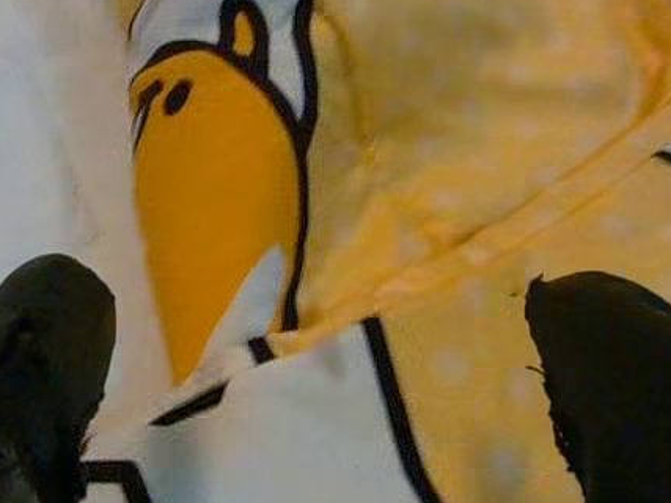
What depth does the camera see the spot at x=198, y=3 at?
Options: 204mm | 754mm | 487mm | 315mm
204mm

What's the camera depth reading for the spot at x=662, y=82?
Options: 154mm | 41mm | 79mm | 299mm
299mm

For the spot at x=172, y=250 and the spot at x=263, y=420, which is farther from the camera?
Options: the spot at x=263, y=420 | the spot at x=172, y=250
the spot at x=172, y=250

